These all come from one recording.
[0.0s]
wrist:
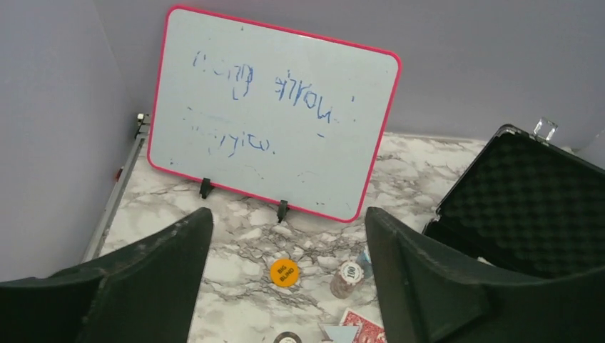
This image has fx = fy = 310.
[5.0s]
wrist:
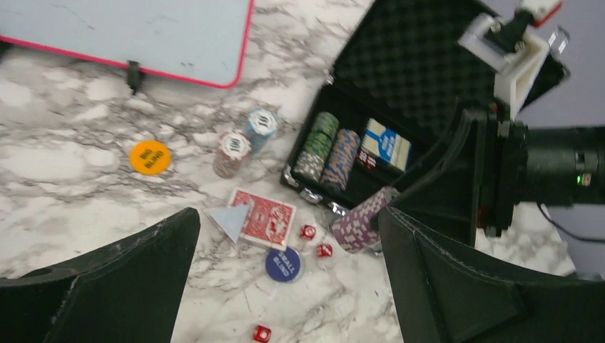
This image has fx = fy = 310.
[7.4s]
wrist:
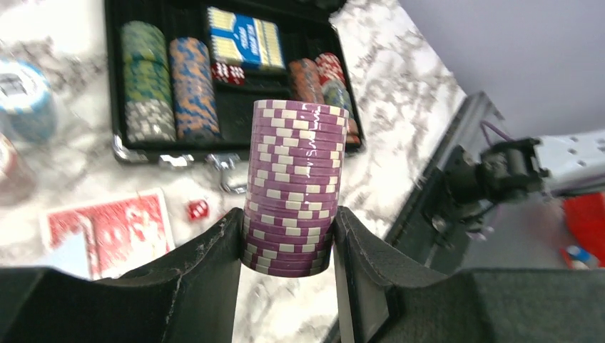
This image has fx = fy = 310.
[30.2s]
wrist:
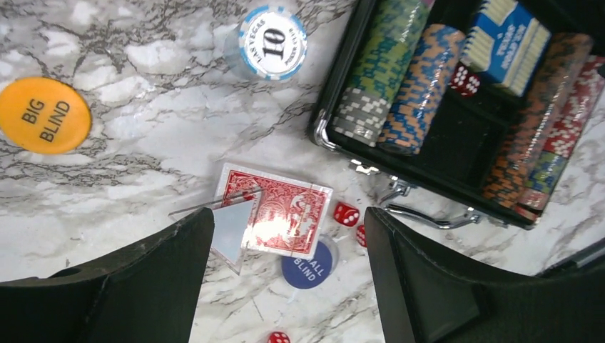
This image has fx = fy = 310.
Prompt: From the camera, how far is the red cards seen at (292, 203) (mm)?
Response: 248 mm

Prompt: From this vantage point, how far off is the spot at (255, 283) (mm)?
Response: 282 mm

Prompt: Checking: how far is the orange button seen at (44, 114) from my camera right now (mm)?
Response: 196 mm

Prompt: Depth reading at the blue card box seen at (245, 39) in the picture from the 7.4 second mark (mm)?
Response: 375 mm

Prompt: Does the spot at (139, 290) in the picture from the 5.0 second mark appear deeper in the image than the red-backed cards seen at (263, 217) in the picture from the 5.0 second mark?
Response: Nope

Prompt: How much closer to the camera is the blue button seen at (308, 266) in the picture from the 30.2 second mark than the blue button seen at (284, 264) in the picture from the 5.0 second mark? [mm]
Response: 131 mm

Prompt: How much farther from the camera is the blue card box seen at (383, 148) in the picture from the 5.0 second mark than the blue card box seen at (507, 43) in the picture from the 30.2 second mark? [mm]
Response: 253 mm

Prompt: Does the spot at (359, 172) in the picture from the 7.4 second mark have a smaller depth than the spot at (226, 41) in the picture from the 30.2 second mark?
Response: Nope

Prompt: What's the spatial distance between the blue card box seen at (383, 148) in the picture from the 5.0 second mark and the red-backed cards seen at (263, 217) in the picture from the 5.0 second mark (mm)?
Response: 247 mm

